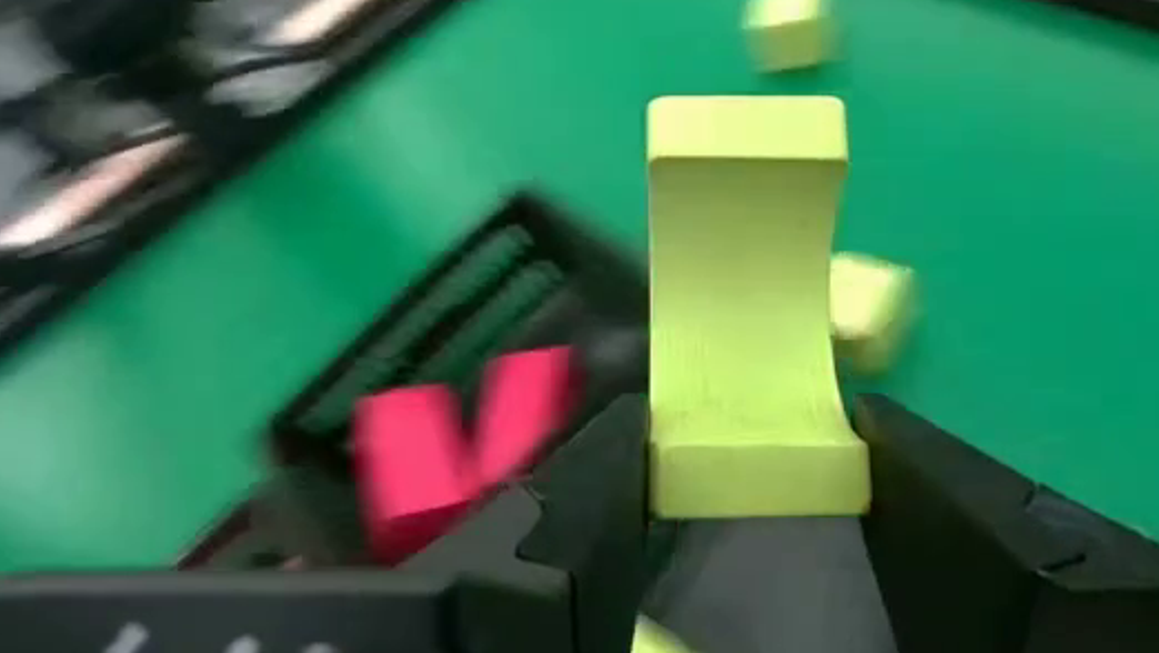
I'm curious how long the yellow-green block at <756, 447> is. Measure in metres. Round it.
About 0.06 metres, I think.
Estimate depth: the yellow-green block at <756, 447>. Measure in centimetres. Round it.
It's about 9 centimetres away.
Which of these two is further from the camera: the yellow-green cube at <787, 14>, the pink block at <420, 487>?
The yellow-green cube, by depth.
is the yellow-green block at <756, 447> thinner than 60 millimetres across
yes
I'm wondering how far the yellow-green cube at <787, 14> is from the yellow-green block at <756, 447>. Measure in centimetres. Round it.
31 centimetres
